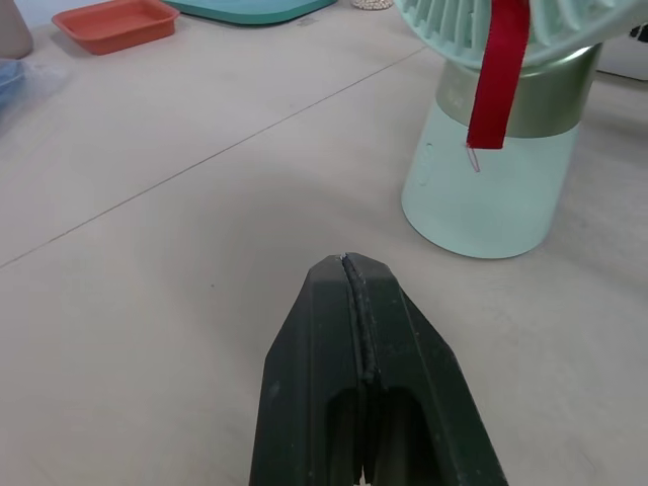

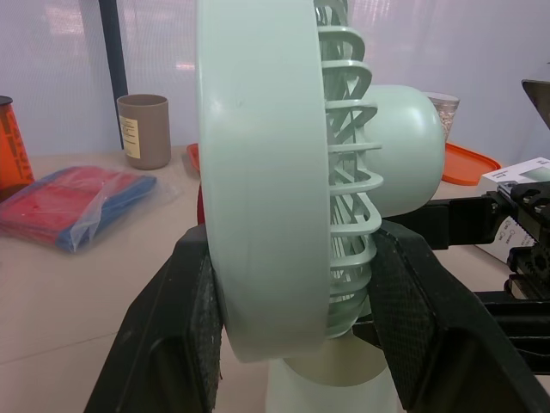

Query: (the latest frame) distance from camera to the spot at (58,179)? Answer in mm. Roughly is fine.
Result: 405 mm.
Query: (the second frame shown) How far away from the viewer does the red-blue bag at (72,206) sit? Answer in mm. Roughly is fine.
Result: 353 mm.
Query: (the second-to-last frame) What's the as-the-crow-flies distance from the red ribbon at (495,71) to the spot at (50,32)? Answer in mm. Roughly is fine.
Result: 518 mm.
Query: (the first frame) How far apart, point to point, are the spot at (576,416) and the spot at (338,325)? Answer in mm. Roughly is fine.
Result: 122 mm.
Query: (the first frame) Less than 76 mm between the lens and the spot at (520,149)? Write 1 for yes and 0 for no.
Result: 0
